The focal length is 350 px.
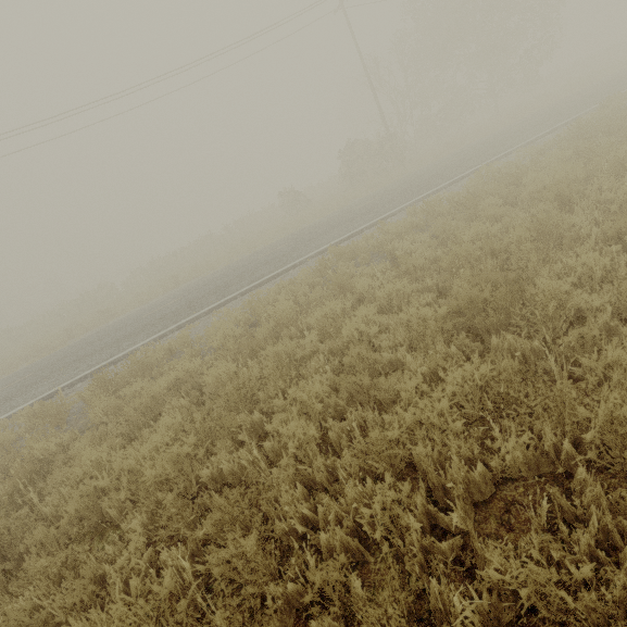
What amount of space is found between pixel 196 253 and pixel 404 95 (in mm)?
21240

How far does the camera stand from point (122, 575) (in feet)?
11.6

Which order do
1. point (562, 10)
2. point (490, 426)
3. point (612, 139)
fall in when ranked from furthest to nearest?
point (562, 10) > point (612, 139) > point (490, 426)

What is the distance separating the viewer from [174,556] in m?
3.16

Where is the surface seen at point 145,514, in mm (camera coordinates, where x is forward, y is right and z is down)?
(3936, -1838, 2187)

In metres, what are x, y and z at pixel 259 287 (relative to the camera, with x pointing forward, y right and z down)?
(11.18, -1.74, -0.86)

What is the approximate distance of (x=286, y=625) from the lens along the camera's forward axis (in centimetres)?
255

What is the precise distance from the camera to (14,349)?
2354 centimetres

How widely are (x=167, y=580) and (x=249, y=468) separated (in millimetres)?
1313

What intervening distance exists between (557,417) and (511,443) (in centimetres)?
49

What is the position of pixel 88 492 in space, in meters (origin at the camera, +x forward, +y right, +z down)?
(4.42, -2.75, 2.19)

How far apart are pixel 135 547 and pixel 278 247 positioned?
12.8m

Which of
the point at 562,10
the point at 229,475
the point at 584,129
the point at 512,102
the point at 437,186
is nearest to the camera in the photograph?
the point at 229,475

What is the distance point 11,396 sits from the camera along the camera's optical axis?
1117 centimetres

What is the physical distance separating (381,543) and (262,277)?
9606 millimetres

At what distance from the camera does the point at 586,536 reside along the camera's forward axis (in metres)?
2.01

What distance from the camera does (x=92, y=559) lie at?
139 inches

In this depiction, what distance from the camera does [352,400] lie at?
14.4 ft

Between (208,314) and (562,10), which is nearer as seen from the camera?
(208,314)

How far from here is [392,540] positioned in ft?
8.58

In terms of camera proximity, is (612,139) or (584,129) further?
(584,129)

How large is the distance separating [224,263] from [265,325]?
1457 centimetres

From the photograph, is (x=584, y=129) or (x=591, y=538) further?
(x=584, y=129)
